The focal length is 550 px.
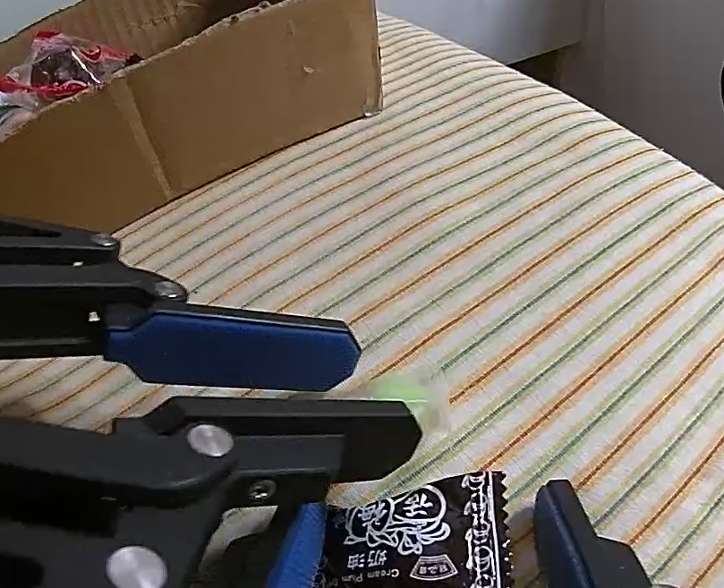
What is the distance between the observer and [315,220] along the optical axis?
0.621 ft

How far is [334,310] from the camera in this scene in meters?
0.162

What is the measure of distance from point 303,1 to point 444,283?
0.113 metres

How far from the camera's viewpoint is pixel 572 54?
1.839 feet

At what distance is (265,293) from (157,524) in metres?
0.109

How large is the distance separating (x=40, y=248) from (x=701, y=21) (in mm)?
511

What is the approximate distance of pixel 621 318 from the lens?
0.146 meters

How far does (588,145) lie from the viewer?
0.661 ft

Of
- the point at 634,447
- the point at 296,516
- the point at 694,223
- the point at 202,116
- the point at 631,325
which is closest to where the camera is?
the point at 296,516

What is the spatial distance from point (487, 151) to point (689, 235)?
82mm

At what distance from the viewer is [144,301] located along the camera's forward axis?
0.375 ft

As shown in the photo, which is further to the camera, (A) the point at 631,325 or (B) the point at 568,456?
(A) the point at 631,325

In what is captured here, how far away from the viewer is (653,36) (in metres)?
0.439

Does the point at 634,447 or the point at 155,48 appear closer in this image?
the point at 634,447

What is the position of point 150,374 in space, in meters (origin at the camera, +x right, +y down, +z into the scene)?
(-0.046, 0.016, 0.113)

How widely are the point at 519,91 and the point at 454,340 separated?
0.141 meters

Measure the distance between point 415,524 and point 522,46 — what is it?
0.537m

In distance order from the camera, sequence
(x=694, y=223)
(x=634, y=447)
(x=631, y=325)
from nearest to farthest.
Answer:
(x=634, y=447) < (x=631, y=325) < (x=694, y=223)

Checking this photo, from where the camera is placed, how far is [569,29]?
0.528m

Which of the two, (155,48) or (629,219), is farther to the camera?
(155,48)

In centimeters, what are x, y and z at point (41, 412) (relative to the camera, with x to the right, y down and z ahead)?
(-10.2, 3.4, 15.1)

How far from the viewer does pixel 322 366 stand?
0.433 feet

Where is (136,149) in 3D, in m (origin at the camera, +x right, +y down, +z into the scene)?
(-0.081, -0.053, 0.183)
